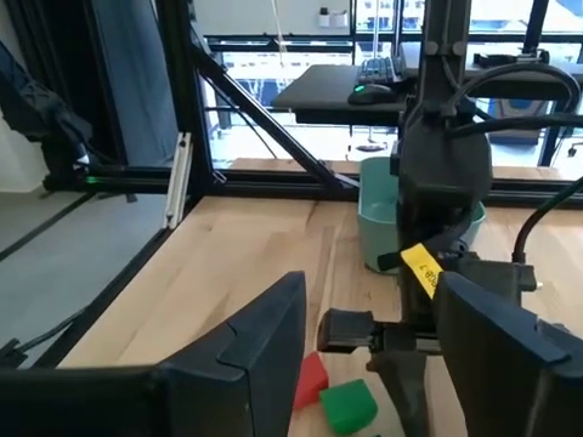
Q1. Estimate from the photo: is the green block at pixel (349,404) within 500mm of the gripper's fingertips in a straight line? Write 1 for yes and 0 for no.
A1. 1

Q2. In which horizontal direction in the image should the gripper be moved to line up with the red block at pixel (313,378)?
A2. left

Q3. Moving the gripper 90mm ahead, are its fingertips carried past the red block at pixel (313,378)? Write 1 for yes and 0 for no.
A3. 0

